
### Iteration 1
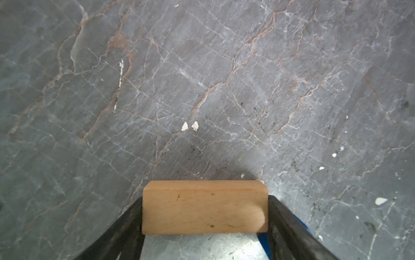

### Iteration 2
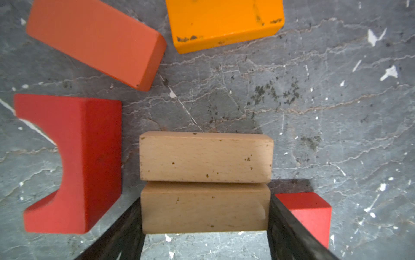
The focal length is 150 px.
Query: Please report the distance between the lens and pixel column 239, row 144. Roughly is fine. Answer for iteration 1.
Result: Approx. 104 mm
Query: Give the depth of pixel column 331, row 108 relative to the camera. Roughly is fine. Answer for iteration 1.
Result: Approx. 109 mm
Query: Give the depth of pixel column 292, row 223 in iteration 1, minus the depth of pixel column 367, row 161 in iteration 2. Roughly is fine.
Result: -32 mm
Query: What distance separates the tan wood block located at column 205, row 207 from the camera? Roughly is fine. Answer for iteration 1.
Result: Approx. 85 mm
